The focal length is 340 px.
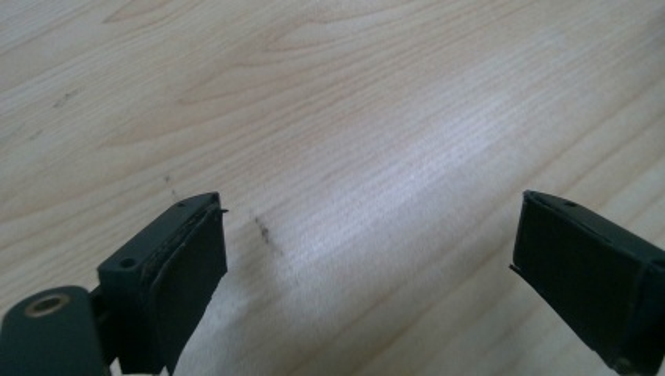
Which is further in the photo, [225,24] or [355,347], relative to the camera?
[225,24]

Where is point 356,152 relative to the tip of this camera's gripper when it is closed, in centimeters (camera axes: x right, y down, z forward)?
(-0.1, -2.0, 1.0)

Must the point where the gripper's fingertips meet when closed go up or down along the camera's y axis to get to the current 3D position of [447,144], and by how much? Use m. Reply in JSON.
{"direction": "up", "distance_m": 0.023}

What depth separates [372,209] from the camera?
0.118 m

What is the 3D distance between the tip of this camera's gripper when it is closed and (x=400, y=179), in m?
0.019

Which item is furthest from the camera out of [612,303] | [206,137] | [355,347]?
[206,137]

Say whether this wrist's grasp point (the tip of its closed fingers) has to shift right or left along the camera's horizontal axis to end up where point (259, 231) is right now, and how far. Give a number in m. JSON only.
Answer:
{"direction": "left", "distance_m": 0.035}

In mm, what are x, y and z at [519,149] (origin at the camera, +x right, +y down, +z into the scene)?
(67, -14, 122)

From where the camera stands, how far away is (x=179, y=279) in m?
0.070

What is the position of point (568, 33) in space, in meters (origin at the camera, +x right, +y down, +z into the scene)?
(0.094, -0.062, 0.135)

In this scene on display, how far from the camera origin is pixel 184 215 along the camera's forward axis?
77 millimetres

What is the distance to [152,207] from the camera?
0.121 m

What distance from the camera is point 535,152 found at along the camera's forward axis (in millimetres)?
121

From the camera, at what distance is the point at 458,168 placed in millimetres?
120

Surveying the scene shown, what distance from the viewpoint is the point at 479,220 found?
115mm

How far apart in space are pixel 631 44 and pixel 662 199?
6.3 centimetres

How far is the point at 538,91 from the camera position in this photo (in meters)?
0.128

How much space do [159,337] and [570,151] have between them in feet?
0.449

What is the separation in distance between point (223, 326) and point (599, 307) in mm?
100

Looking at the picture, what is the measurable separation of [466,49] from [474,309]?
0.098 meters

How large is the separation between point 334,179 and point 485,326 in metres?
0.068

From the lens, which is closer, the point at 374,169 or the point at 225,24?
the point at 374,169

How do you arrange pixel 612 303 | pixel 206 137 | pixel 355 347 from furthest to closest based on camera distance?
pixel 206 137 > pixel 355 347 > pixel 612 303

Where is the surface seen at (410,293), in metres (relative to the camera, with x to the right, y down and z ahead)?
(0.025, 0.034, 0.109)

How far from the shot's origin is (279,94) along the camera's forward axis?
132mm

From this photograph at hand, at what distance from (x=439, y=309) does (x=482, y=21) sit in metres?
0.115

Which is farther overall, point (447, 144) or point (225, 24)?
point (225, 24)
